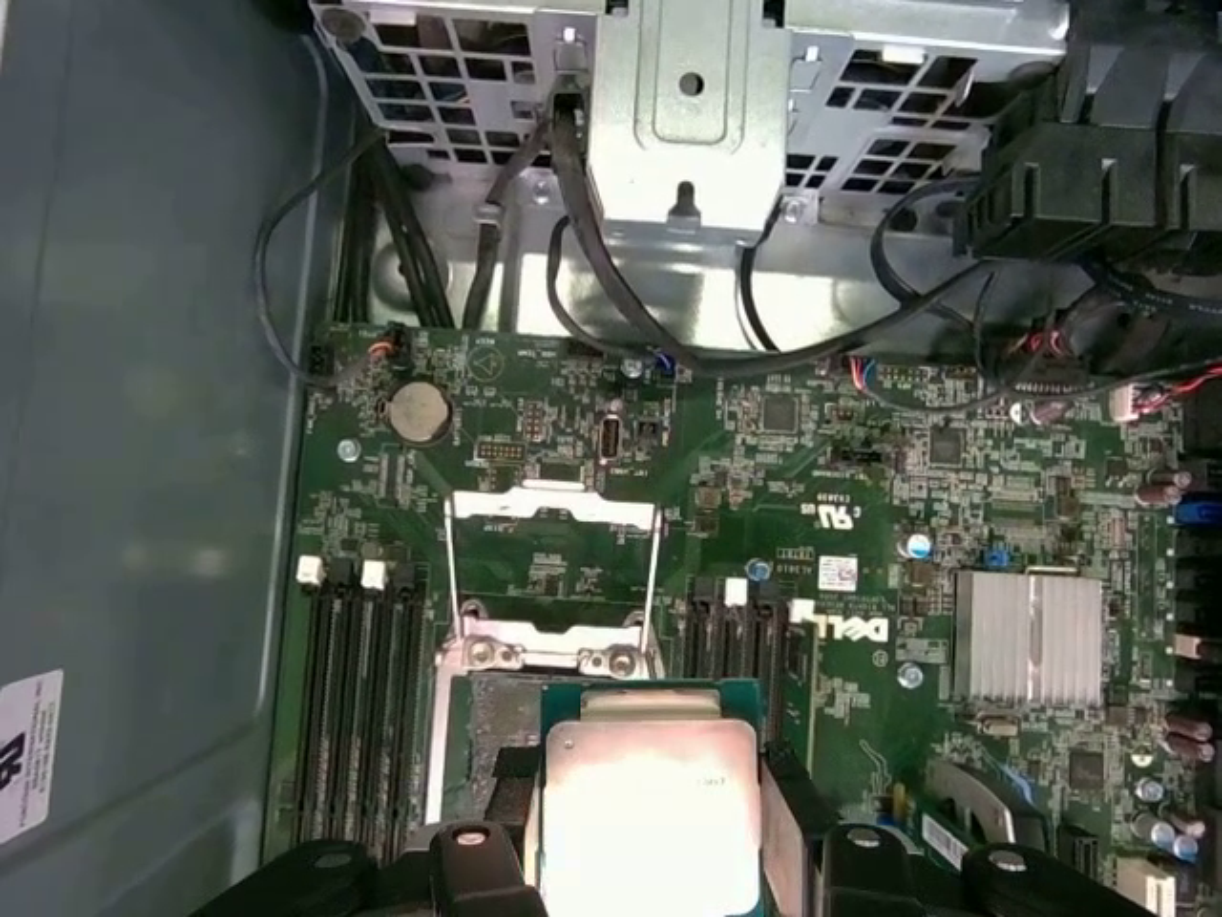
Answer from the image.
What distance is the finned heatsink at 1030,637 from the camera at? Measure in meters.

Approx. 0.245 meters.

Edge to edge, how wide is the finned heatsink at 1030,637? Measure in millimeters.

Approx. 47 millimeters.

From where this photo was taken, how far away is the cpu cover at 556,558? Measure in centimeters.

Approx. 25.6 centimeters.

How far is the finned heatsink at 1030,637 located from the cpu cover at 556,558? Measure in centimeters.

Approx. 15.7 centimeters.

